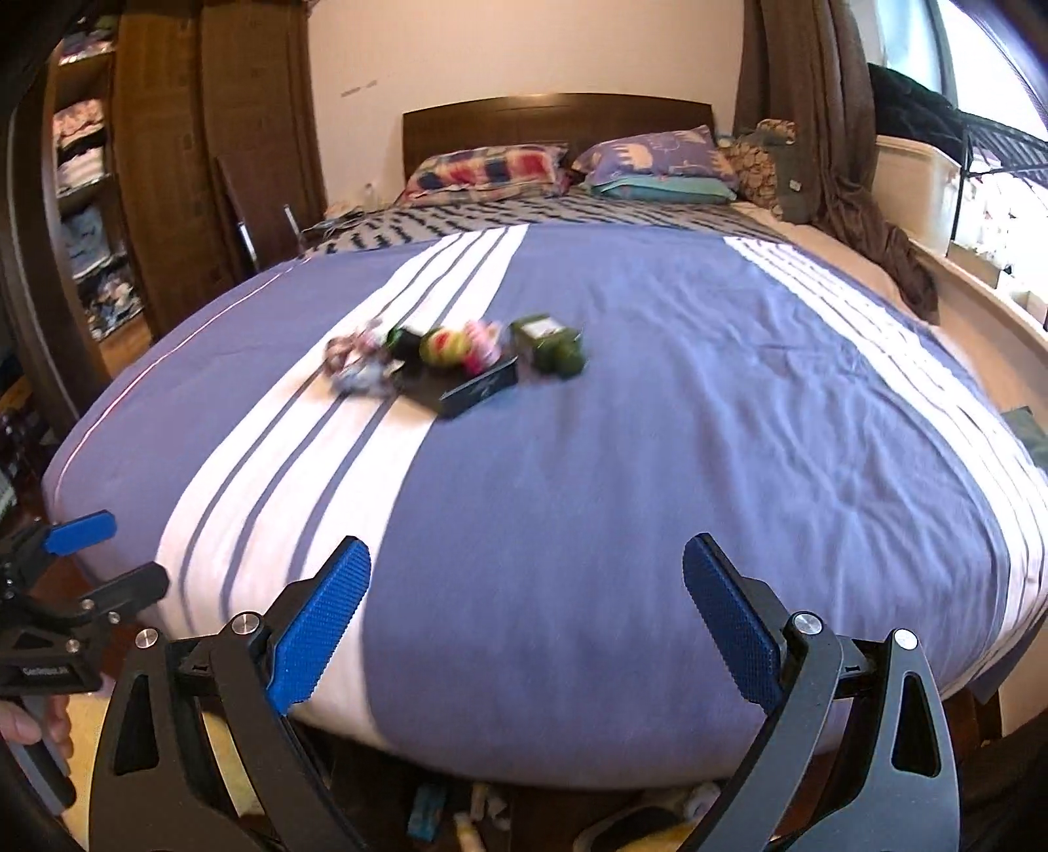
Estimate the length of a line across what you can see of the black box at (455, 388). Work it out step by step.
True size ≈ 8.6 cm
Edge pixels: (400, 393), (514, 384)
Size in the image = √((514 − 400)² + (393 − 384)²) = 114 px
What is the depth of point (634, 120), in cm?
135.5
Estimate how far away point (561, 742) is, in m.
0.143
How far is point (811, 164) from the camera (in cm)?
88.5
